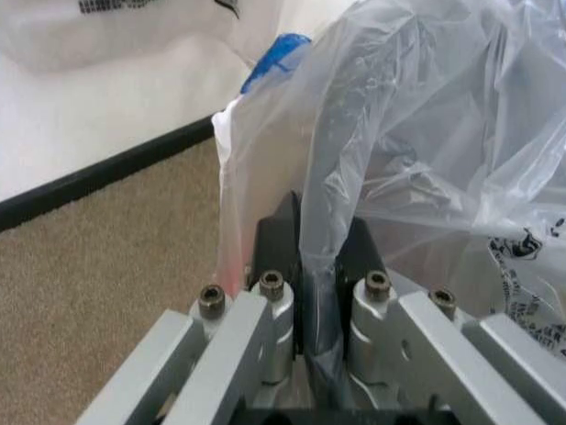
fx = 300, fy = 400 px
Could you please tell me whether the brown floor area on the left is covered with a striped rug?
No, the brown floor area has no stripes.
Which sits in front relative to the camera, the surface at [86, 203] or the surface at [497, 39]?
The surface at [497, 39] is the nearer one.
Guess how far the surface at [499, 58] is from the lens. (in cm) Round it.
Looks like 14 cm.
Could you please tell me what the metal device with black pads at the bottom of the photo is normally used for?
Gripping and holding objects
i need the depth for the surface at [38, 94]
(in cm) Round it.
Its depth is about 36 cm.
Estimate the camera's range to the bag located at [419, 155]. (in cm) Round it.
About 15 cm.
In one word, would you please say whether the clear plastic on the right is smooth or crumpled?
Crumpled
